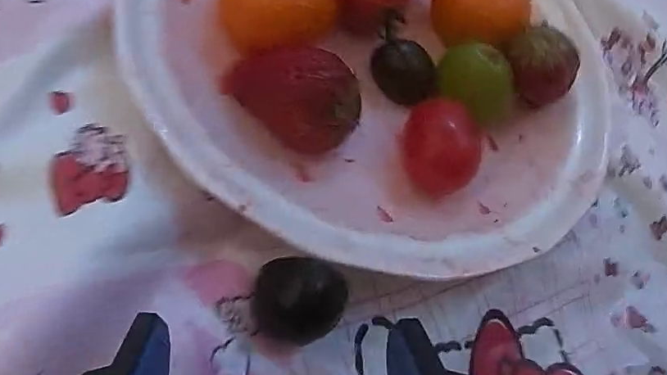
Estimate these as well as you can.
Vertical direction in the photo, the dark grape to the white plate located at column 585, row 174: up.
The side of the image the white plate located at column 585, row 174 must move toward to reach the dark grape is the left.
